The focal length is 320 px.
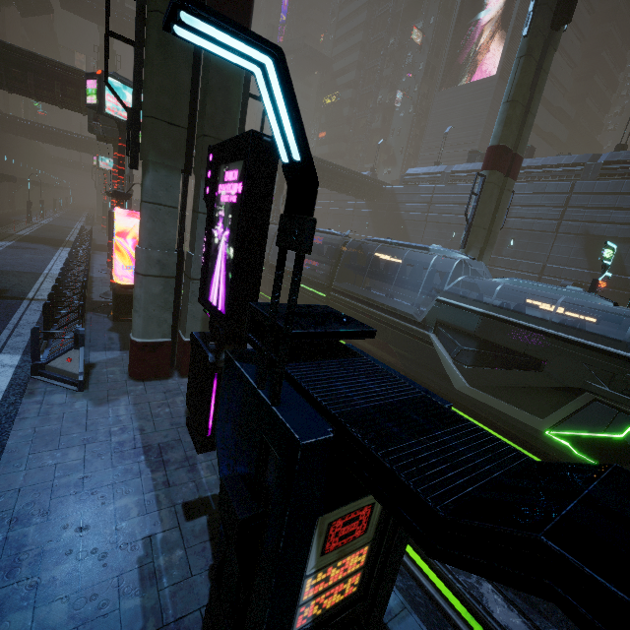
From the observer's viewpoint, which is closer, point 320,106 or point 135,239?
point 135,239

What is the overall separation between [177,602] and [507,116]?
19.1m

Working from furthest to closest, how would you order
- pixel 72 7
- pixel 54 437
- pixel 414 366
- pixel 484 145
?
pixel 72 7 > pixel 484 145 > pixel 414 366 > pixel 54 437

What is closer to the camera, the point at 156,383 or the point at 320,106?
the point at 156,383

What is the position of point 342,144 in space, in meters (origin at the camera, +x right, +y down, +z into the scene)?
(5.13, -32.38, 59.72)

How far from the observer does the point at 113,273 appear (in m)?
15.2

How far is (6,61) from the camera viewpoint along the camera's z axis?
750 inches

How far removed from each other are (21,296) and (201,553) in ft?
47.5

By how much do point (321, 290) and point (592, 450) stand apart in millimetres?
13150

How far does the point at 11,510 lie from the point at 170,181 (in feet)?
22.7

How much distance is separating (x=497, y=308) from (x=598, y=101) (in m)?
62.1

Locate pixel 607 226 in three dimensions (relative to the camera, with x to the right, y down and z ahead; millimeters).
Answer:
(19756, -5943, 21250)

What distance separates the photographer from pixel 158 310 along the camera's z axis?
27.5 feet

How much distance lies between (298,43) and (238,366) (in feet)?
253

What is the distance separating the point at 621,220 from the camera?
20703 millimetres

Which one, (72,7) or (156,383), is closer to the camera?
(156,383)

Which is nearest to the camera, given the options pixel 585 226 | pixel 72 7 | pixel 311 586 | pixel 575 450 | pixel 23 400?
pixel 311 586

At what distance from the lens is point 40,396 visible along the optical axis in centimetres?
734

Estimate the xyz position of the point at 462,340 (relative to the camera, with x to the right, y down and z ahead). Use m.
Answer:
(5.32, 0.91, 11.38)

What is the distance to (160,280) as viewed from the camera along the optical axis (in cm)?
817

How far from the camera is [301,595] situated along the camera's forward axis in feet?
9.46

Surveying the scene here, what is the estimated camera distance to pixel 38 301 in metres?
13.1

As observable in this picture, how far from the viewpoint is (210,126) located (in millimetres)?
7734
